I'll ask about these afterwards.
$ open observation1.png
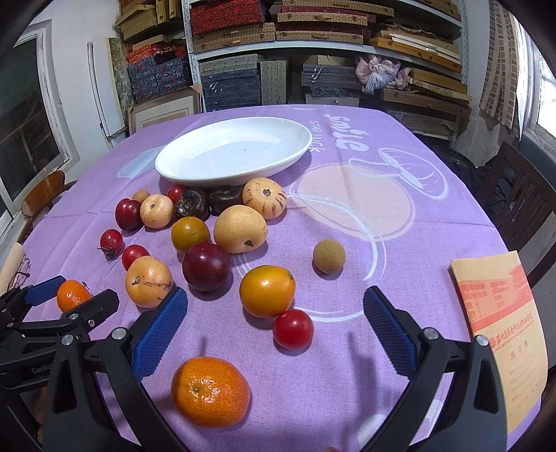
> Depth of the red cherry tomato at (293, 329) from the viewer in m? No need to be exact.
0.13 meters
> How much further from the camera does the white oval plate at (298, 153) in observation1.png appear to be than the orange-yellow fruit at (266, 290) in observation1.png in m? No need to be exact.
0.13 meters
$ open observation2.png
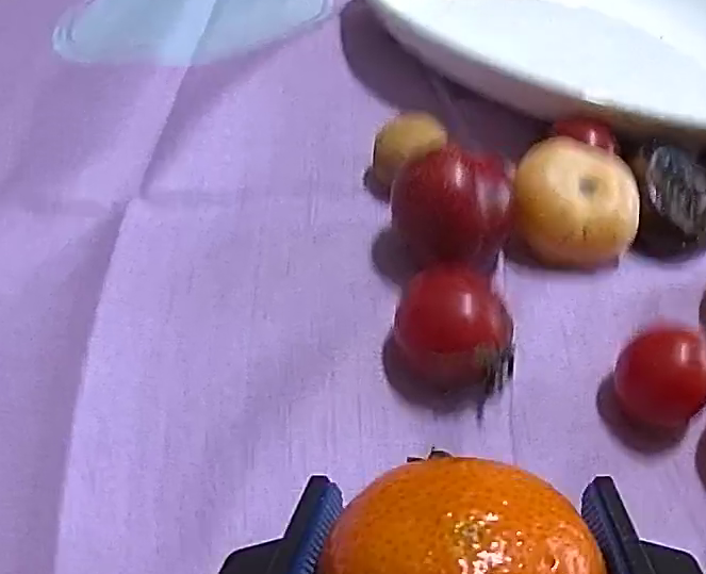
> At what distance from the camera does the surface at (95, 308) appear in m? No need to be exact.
0.20 meters
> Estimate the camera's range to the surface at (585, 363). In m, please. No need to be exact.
0.19 meters
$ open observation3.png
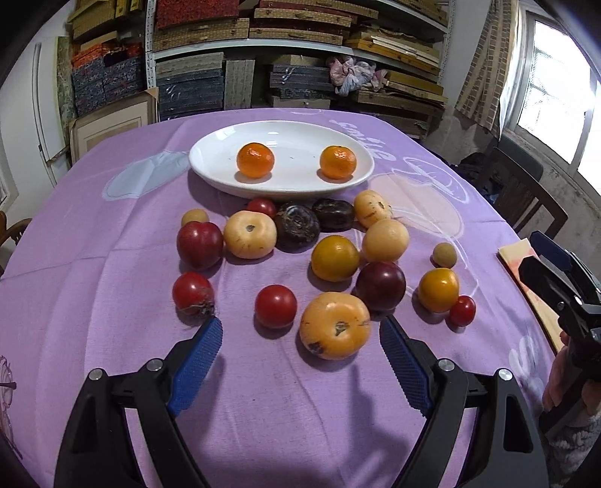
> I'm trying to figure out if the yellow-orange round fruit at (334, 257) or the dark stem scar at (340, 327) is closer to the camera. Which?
The dark stem scar
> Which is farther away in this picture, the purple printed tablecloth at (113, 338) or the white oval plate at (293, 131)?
The white oval plate
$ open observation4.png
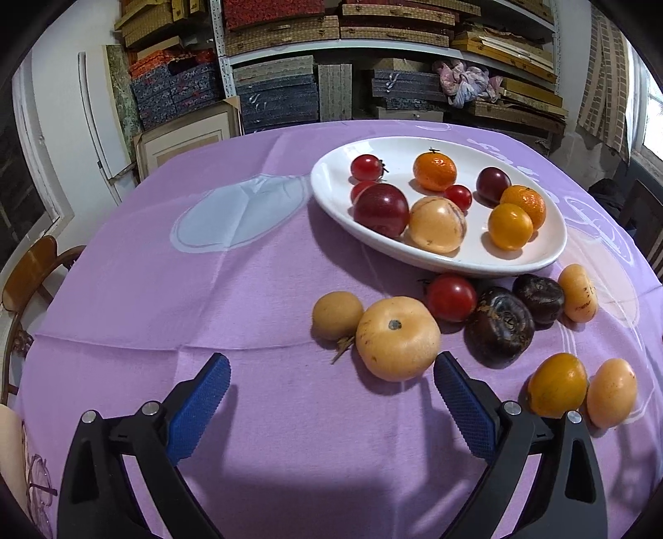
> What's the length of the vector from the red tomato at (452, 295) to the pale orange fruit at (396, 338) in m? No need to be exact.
0.05 meters
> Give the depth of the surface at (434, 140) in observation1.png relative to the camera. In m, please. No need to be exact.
1.11 meters
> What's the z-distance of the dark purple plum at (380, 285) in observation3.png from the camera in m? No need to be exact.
0.16 meters
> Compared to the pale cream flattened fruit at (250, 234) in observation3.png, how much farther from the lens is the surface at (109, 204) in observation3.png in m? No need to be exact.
0.06 meters
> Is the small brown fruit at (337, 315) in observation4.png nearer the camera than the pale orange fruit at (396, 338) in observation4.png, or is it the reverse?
The pale orange fruit
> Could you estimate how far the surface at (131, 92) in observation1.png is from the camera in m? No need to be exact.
1.18 meters
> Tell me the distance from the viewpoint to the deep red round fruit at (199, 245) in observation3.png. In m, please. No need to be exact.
0.17 meters
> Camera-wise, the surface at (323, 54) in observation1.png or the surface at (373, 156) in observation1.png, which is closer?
The surface at (373, 156) in observation1.png
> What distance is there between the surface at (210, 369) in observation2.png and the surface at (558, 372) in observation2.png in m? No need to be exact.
0.10 meters
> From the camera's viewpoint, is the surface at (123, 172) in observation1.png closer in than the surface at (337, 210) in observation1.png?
No
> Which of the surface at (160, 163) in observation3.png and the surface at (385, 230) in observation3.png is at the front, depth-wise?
The surface at (385, 230) in observation3.png
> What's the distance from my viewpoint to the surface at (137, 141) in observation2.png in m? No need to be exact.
0.26 meters
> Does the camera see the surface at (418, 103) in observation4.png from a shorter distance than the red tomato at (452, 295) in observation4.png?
No
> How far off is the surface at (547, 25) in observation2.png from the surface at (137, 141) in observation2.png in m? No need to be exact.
0.23 meters
